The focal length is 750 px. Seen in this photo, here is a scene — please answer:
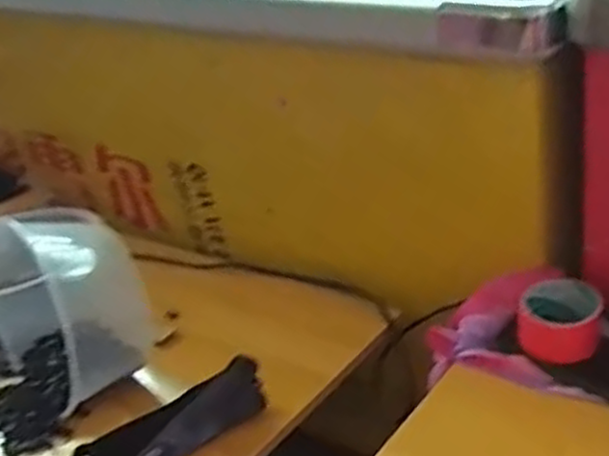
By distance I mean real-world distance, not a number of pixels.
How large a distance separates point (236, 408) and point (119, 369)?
0.157 m

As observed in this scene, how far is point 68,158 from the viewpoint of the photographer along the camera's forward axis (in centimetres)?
162.2

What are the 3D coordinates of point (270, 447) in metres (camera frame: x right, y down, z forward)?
(-0.036, 0.248, 0.846)

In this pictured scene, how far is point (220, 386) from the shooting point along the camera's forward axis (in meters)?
0.852

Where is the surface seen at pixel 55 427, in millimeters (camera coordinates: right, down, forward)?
(-274, 231, 914)

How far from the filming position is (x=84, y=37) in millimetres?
1694

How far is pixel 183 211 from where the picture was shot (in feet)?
4.135

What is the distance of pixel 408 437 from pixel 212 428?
26.0 cm

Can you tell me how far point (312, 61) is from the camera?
128.8 cm

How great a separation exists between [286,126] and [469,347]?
30.91 inches

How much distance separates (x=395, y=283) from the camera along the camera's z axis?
1602mm

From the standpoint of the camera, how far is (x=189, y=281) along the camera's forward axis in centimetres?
116.0

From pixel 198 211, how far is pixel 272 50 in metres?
0.292

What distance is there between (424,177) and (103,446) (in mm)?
810

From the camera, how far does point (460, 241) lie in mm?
1479

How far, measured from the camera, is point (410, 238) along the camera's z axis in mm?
1531

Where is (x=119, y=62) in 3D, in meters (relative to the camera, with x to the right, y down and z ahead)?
(-0.363, -0.336, 1.710)
